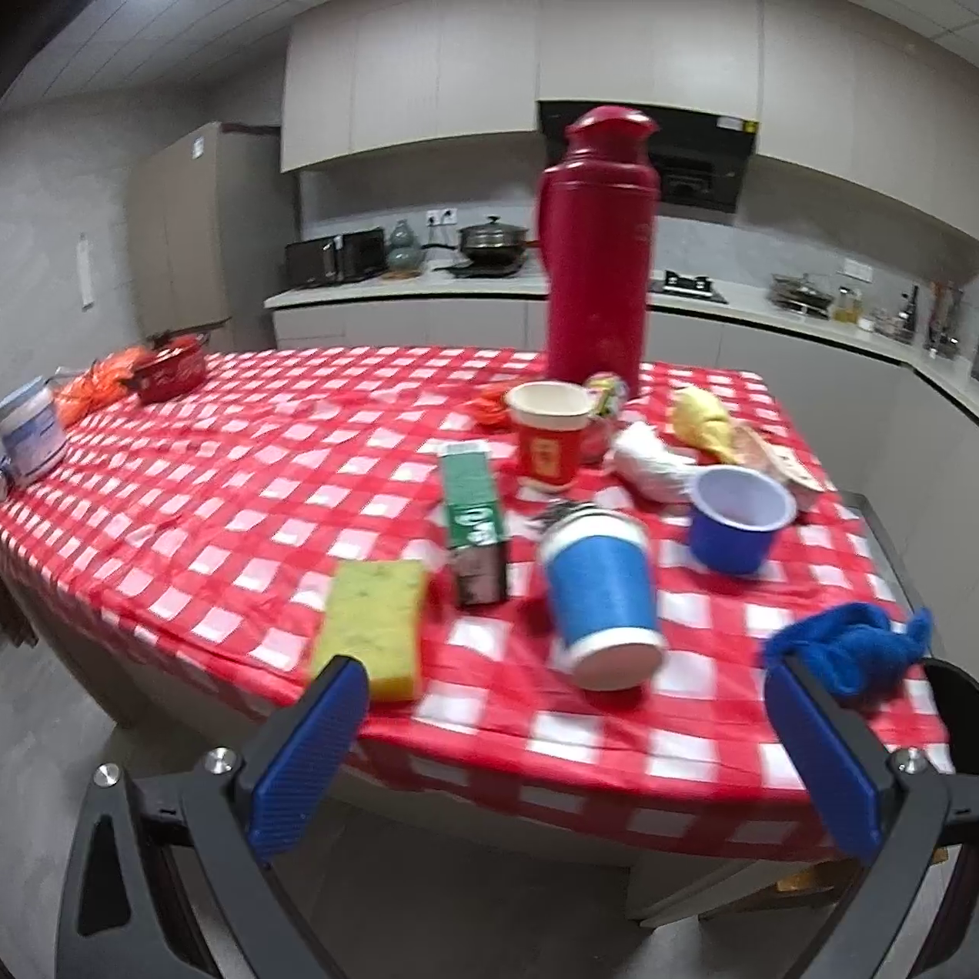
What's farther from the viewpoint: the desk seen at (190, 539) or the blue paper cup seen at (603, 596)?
Checking the desk seen at (190, 539) against the blue paper cup seen at (603, 596), the farther from the camera turns out to be the desk.
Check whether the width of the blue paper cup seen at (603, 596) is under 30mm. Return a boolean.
False
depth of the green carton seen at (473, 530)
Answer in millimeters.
Along the camera's viewing axis, the green carton seen at (473, 530) is 277mm out.
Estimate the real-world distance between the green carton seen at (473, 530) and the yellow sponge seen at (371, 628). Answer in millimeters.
A straight line from the green carton seen at (473, 530) to the yellow sponge seen at (371, 628) would be 84mm long.
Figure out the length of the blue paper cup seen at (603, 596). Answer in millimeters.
The actual length of the blue paper cup seen at (603, 596) is close to 105mm.
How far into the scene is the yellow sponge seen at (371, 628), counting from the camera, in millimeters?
The distance from the camera to the yellow sponge seen at (371, 628) comes out to 248mm.
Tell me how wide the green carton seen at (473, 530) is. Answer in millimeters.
Edge to edge, the green carton seen at (473, 530) spans 36mm.
